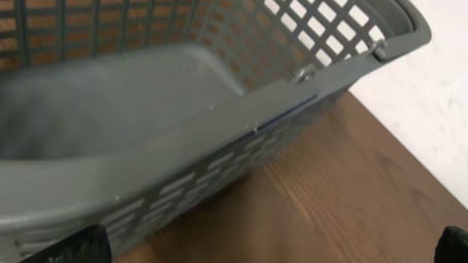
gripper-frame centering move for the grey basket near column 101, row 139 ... 192 millimetres left and 104 millimetres down
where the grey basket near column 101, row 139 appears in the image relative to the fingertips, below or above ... above
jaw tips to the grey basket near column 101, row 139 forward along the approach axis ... 255 millimetres
